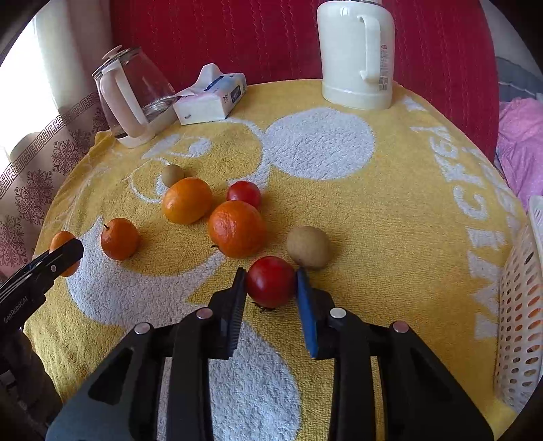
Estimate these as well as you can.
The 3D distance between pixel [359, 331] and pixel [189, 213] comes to 14.6 cm.
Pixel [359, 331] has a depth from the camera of 6.6 cm.
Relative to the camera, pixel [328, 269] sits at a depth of 13.3 cm.
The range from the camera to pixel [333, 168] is 18.9 cm.
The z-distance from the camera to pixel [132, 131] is 26.0 cm.
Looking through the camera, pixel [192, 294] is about 13.7 cm away.
